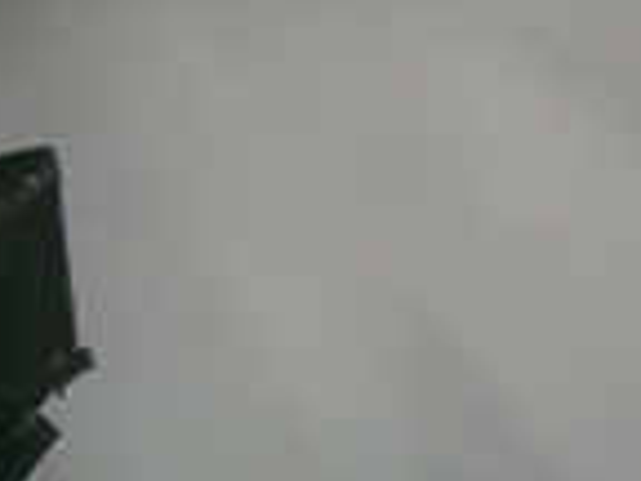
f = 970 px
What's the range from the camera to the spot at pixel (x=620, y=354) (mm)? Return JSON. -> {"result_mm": 190}
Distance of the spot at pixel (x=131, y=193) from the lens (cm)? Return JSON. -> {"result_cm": 22.6}
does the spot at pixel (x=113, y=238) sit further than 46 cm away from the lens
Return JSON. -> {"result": false}
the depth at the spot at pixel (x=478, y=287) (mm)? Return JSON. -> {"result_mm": 202}
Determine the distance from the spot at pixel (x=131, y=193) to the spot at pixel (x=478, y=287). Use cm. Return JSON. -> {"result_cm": 8.2}
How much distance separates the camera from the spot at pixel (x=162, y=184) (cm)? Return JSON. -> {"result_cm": 22.6}
